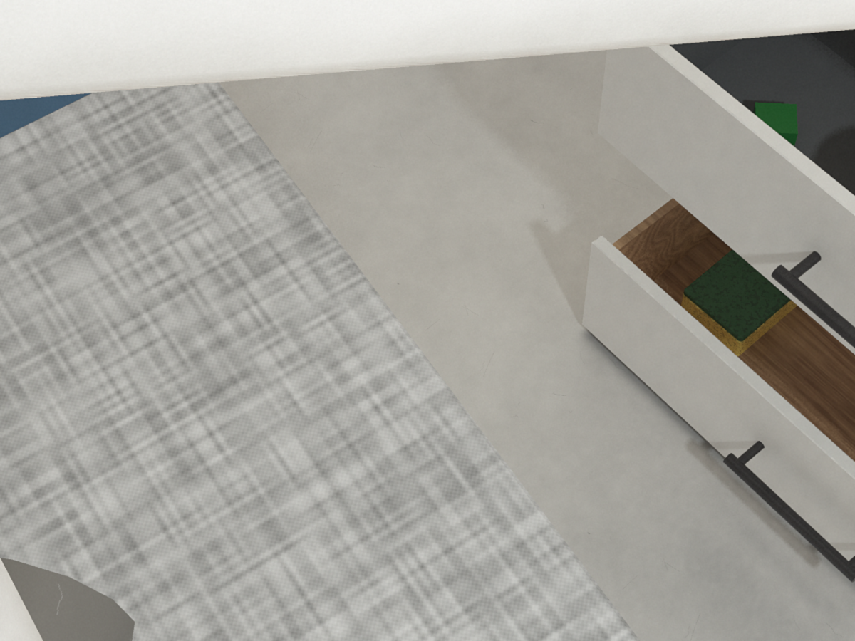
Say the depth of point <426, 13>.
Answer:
Depth: 326 millimeters.
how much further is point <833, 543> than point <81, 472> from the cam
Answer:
About 641 millimeters.
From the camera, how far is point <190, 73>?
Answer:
That's 310 millimeters.
